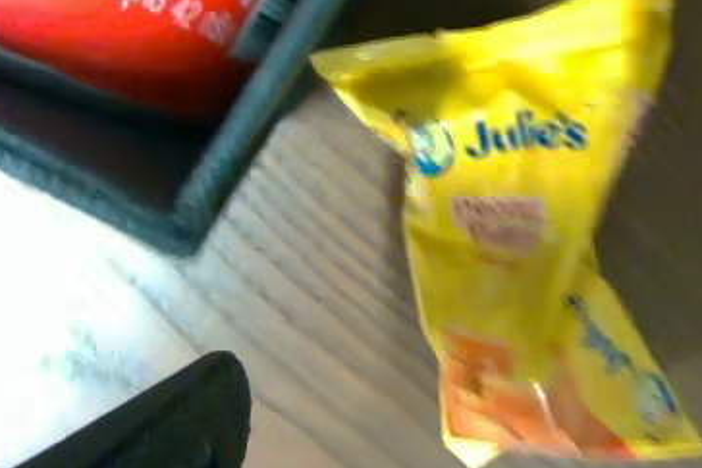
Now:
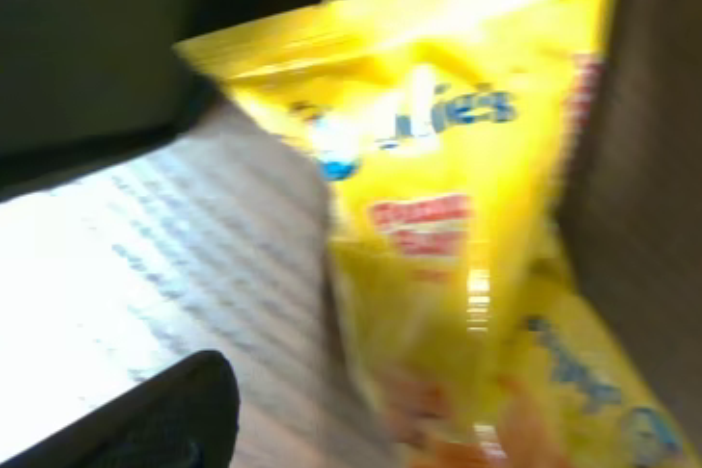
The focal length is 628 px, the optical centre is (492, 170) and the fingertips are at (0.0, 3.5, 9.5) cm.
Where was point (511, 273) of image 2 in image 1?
[566, 266]
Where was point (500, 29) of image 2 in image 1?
[576, 69]
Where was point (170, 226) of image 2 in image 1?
[265, 193]
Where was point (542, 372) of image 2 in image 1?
[575, 339]
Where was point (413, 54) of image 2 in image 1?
[503, 82]
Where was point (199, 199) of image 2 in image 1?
[290, 172]
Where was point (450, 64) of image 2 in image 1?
[533, 94]
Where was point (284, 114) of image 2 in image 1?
[389, 119]
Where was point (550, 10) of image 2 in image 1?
[619, 58]
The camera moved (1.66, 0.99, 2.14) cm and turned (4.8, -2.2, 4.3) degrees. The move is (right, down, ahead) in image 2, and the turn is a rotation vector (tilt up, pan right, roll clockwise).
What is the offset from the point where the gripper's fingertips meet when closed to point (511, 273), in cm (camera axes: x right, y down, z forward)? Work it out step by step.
In image 1: (566, 266)
Lens distortion: small
Corrected for the turn = (566, 266) rotated by (-4.8, 2.2, -4.3) degrees = (601, 314)
Disparity in x = 601 - 511 = 90 px
Pixels from centre = 601 - 492 = 109 px
Depth = (focal length · move right - pixels from centre · move ahead) / disparity = (628 · 1.66 - 109 · 2.14) / 90 = (1042.48 - 233.26) / 90 = 809.22 / 90 = 9.0 cm
Right of the camera = (x - centre x) · depth / focal length = (511 - 492) · 9.0 / 628 = 0.3 cm
Down from the camera = (y - centre y) · depth / focal length = (273 - 170) · 9.0 / 628 = 1.5 cm
From the fingertips = (right, down, depth) - fingertips = (0.3, 1.5, 9.0) - (0.0, 3.5, 9.5) = (0.3, -2.0, -0.5) cm
Is that point where the fingertips would close? no
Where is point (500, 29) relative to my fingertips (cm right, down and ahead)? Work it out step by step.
In image 1: (576, 69)
Lens distortion: small
Corrected for the turn = (576, 69) rotated by (-4.8, 2.2, -4.3) degrees = (594, 115)
Disparity in x = 594 - 500 = 94 px
Pixels from centre = 594 - 492 = 102 px
Depth = (focal length · move right - pixels from centre · move ahead) / disparity = (628 · 1.66 - 102 · 2.14) / 94 = (1042.48 - 218.28) / 94 = 824.2 / 94 = 8.8 cm
Right of the camera = (x - centre x) · depth / focal length = (500 - 492) · 8.8 / 628 = 0.1 cm
Down from the camera = (y - centre y) · depth / focal length = (29 - 170) · 8.8 / 628 = -2.0 cm
From the fingertips = (right, down, depth) - fingertips = (0.1, -2.0, 8.8) - (0.0, 3.5, 9.5) = (0.1, -5.5, -0.7) cm
Is that point where the fingertips would close? no
